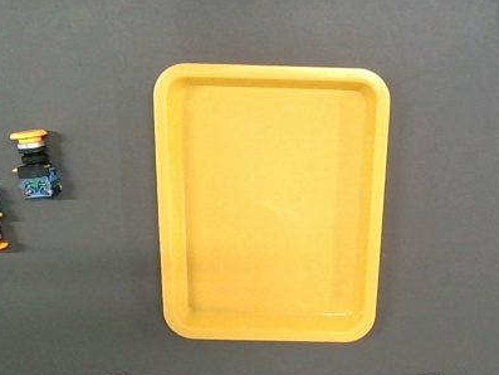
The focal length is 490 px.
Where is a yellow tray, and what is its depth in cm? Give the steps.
Location: (273, 150)
Endpoints: (266, 338), (272, 67)
Apparent span = √((272 - 266)² + (338 - 67)²) = 271 px
Actual span ≈ 33.5 cm
Distance from the camera = focal length × actual span / apparent span = 490 × 33.5 / 271 = 60.6 cm
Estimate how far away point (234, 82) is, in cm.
56.3
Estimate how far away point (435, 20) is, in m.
0.555
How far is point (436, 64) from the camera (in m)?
0.567
